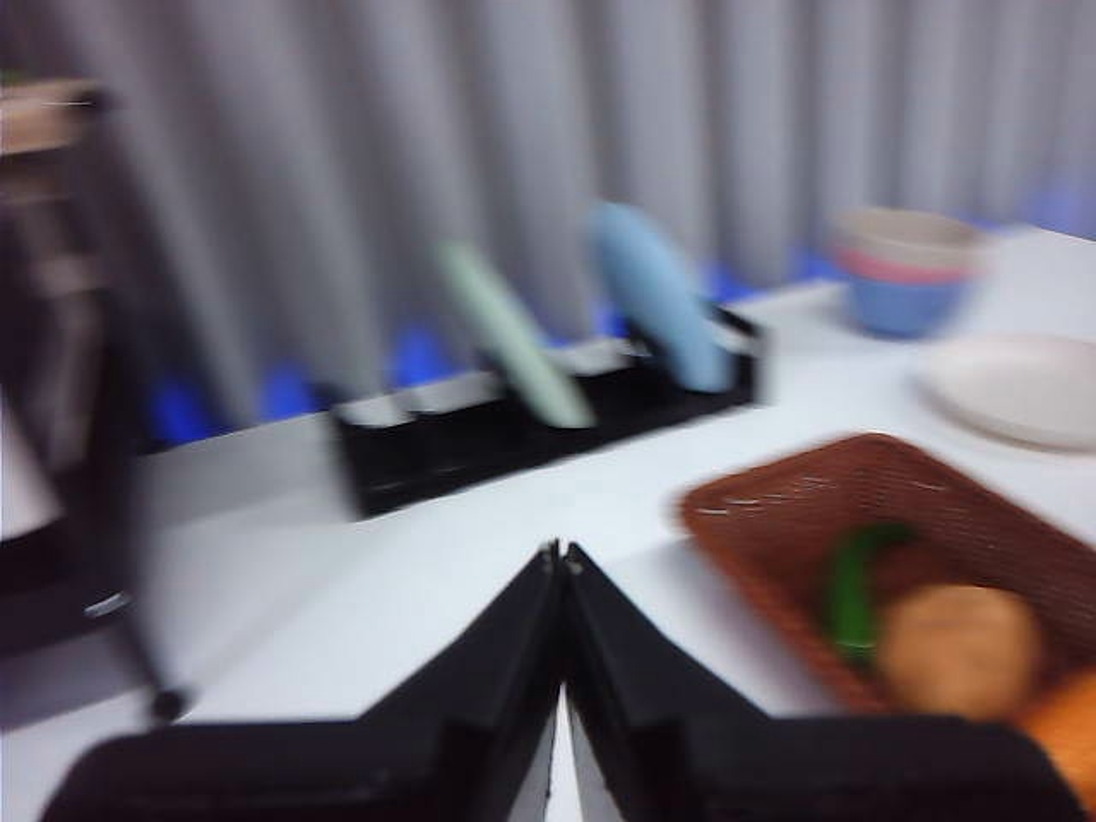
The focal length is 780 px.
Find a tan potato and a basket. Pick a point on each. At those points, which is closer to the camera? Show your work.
Tan potato: pixel (961, 646), depth ≈ 37.4 cm
Basket: pixel (771, 523), depth ≈ 54.7 cm
Comparison: 37.4 < 54.7
Closer to the camera: tan potato
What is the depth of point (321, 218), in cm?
75.3
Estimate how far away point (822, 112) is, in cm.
90.2
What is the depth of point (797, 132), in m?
0.91
